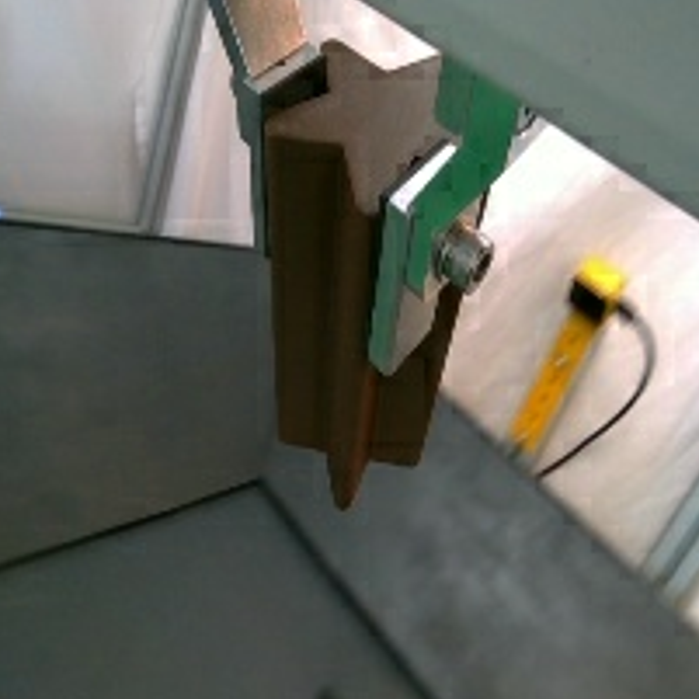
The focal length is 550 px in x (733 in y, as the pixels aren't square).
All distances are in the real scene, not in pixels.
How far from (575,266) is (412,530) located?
0.960 ft

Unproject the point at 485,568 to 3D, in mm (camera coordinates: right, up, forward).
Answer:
(137, -167, 556)

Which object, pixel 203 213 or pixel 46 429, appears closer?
pixel 46 429

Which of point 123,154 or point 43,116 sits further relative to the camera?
point 123,154

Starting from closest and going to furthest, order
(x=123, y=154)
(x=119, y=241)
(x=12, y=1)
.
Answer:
1. (x=119, y=241)
2. (x=12, y=1)
3. (x=123, y=154)

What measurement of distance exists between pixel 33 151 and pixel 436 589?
2.826 ft

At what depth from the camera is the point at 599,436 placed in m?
0.64

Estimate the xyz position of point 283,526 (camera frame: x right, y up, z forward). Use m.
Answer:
(-0.074, -0.149, 0.600)

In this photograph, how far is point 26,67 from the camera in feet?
2.85

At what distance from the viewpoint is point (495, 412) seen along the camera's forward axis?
27.52 inches

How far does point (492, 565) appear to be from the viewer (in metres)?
0.56

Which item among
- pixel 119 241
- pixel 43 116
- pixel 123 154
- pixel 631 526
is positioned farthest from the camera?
pixel 123 154

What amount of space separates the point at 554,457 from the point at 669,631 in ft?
0.63

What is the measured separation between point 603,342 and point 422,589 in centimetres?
29.7

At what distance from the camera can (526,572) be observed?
1.810 feet

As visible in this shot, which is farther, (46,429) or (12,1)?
(12,1)

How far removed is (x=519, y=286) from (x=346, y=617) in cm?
35.6

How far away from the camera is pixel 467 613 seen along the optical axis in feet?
1.76

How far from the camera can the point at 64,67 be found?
91.2 cm

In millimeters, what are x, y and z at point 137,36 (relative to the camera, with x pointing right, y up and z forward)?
(-387, 429, 982)

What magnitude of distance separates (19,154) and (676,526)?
103.7 centimetres

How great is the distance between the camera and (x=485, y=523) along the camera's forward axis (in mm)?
577

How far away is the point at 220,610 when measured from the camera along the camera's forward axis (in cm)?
47.6
